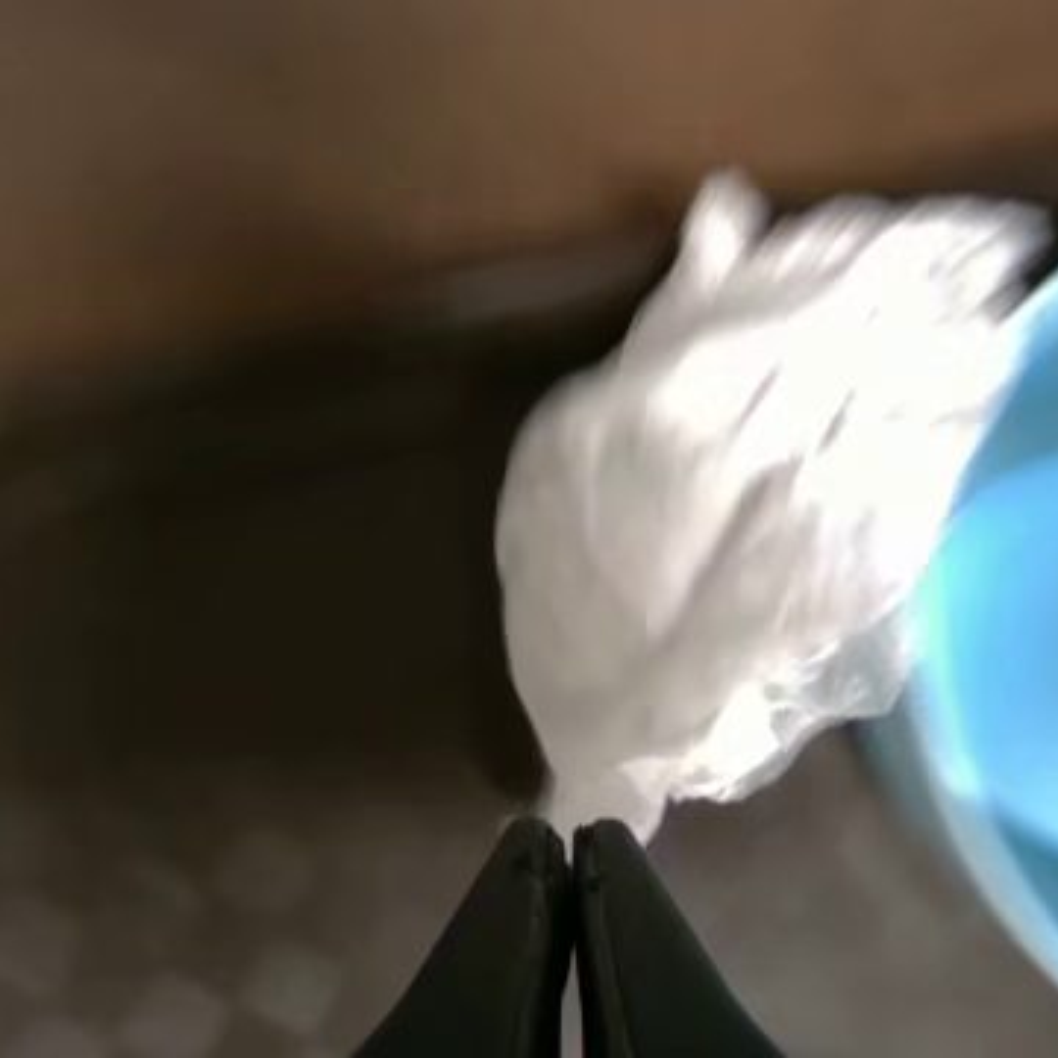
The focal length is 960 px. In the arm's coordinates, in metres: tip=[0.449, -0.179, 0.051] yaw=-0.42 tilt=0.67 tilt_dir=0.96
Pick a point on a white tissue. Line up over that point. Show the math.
White tissue: pixel (733, 474)
Where the gripper would land: (495, 813)
Error right in the picture ≈ 0.026 m
Error up in the picture ≈ 0.045 m
Picture right, in the arm's axes = (cos(yaw), sin(yaw)) = (cos(-0.42), sin(-0.42)) = (0.913, -0.408)
Picture up, in the arm's axes = (-sin(yaw), cos(yaw)) = (0.408, 0.913)
Move = error right × picture right + error up × picture up = 0.026 × (0.913, -0.408) + 0.045 × (0.408, 0.913) = (0.042, 0.030) m
Target = tip + move = (0.449, -0.179) + (0.042, 0.030) = (0.491, -0.149) m
Length of the move = √(0.042² + 0.030²) = 0.052 m
Lined up already (within 0.02 m)? 0.052 ≥ 0.02, so no
